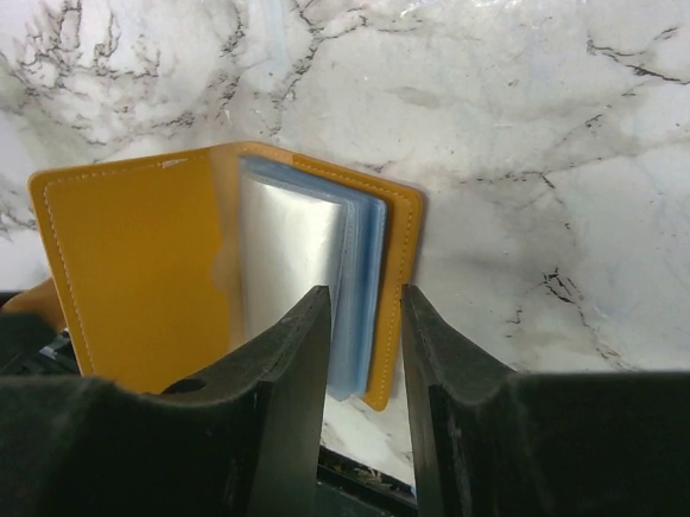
Query: Find the depth of the card holder seen at (140, 233). Report lengths in cm. Round it. Spell it out.
Result: Seventeen centimetres
